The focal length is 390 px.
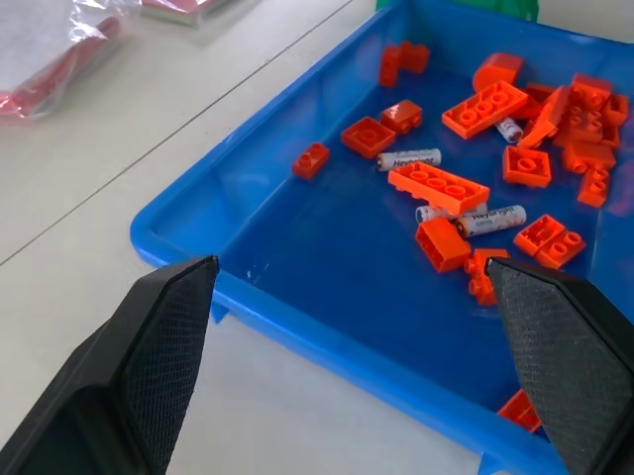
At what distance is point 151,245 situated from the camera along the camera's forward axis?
17.5 centimetres

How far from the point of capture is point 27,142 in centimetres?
30.2

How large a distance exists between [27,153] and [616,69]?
0.474m

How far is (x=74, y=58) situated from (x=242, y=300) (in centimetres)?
31.3

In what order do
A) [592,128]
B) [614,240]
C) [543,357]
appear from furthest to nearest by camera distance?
[592,128]
[614,240]
[543,357]

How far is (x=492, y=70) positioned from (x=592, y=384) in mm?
333

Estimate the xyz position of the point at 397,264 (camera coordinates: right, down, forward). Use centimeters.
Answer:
(4.9, 1.5, 23.6)

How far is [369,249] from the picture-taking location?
0.795 ft

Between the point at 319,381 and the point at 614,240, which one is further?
the point at 614,240

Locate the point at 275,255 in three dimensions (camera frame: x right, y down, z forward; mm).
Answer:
(-25, 10, 238)

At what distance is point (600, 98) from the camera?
0.312 metres

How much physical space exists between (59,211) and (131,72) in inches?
6.99

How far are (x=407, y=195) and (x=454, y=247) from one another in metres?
0.059

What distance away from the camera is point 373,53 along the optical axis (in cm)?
33.1

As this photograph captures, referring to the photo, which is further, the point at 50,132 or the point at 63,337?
the point at 50,132

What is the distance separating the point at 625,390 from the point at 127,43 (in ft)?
1.575

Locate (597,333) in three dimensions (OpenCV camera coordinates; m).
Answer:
(0.046, 0.015, 0.062)

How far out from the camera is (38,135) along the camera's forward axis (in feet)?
1.009

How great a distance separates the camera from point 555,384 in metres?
0.073

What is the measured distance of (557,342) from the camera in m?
0.072

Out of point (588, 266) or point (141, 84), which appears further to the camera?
point (141, 84)

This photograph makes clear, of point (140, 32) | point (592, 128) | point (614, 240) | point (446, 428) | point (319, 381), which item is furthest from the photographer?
point (140, 32)

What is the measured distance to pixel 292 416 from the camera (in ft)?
0.610
